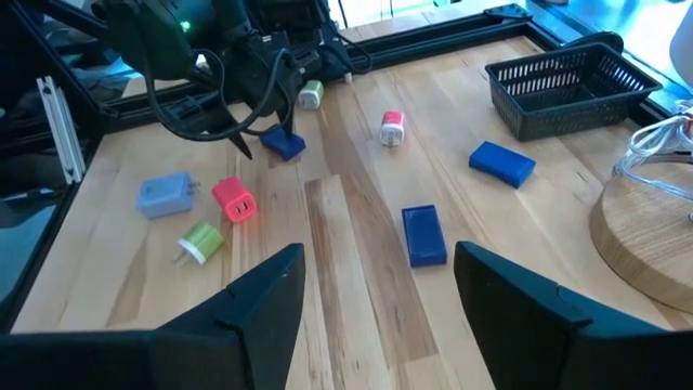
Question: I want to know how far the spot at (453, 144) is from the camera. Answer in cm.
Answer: 44.1 cm

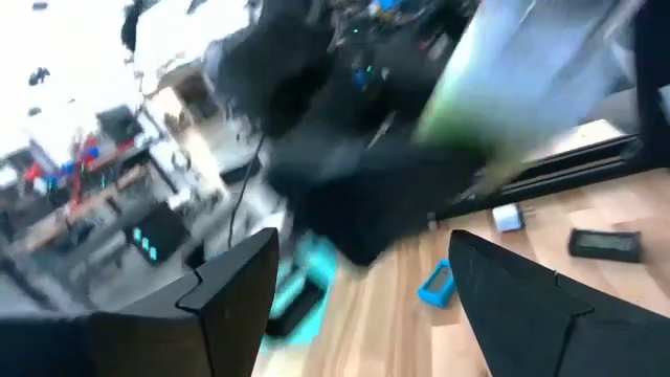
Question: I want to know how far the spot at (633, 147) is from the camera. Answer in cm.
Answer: 46.2 cm

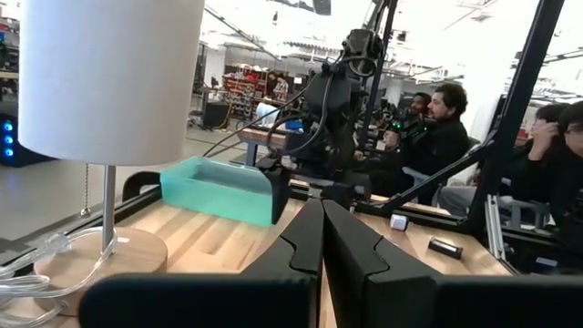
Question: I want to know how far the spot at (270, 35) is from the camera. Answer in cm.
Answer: 394.7 cm

